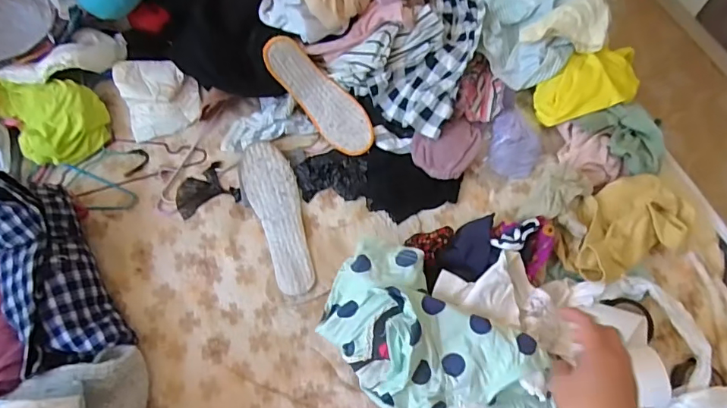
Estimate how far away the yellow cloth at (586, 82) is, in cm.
78.5
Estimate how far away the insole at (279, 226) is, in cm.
75.9
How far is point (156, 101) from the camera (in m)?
0.833
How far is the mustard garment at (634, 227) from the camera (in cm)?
67.4
